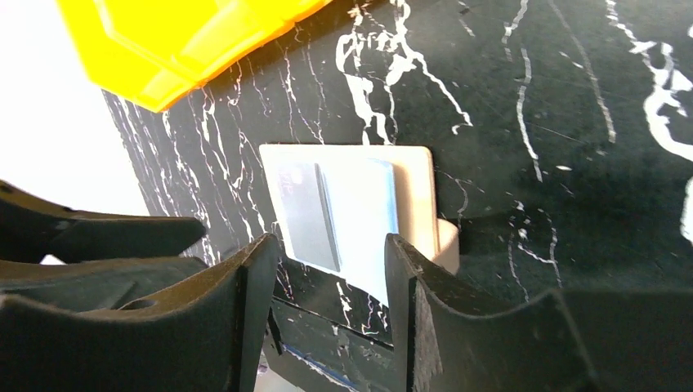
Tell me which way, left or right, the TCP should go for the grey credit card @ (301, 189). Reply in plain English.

Horizontally, the grey credit card @ (301, 189) is offset from the gripper to the left.

